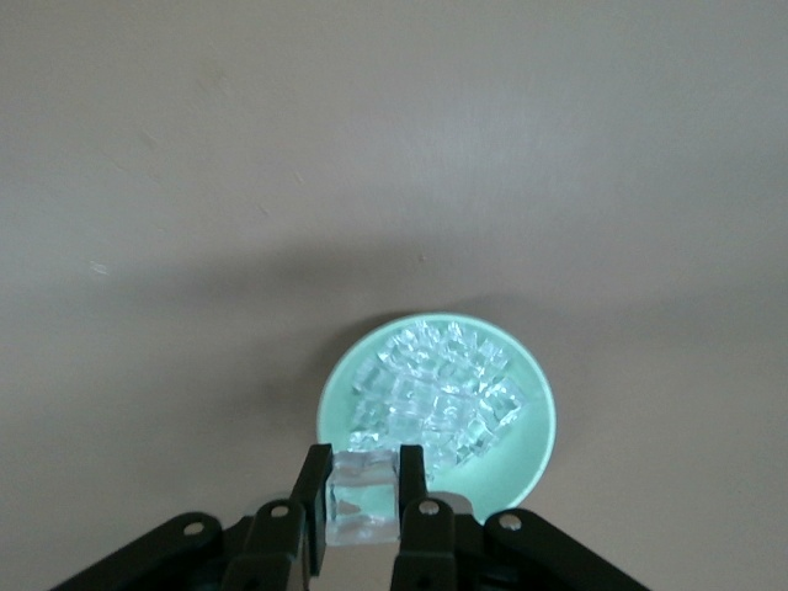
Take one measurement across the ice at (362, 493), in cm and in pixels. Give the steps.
Physical size ≈ 2.7 cm
Endpoints: (362, 452), (362, 543)
Apparent size = 543 - 452 = 91 px
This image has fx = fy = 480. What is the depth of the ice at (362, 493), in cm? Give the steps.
Distance = focal length · physical size / apparent size = 480 · 2.7 / 91 = 14.2 cm
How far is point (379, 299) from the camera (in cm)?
30.9
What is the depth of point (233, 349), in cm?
31.4
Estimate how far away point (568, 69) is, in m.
0.284
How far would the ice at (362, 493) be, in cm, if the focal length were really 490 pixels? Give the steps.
Distance = focal length · physical size / apparent size = 490 · 2.7 / 91 = 14.5 cm
